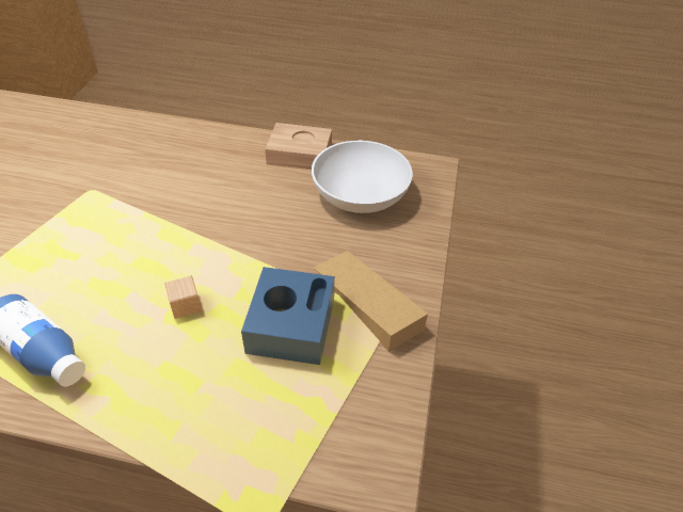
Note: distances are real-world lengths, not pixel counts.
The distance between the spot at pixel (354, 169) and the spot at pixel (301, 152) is 0.08 metres.
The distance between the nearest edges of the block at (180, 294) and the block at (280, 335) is 0.07 metres.
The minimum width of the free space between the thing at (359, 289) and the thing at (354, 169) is 0.06 metres.
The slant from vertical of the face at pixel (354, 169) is 54 degrees.
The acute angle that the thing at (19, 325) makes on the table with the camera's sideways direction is 37 degrees.
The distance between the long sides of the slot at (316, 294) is 0.02 metres.
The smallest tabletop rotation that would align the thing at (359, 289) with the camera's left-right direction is 55 degrees.
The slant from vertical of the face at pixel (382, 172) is 50 degrees.
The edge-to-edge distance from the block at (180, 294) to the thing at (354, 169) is 0.21 metres.
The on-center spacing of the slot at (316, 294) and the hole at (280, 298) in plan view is 0.04 metres.
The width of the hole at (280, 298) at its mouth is 0.04 metres.
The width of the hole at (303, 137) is 0.03 metres.
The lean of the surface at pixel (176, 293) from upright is 88 degrees.
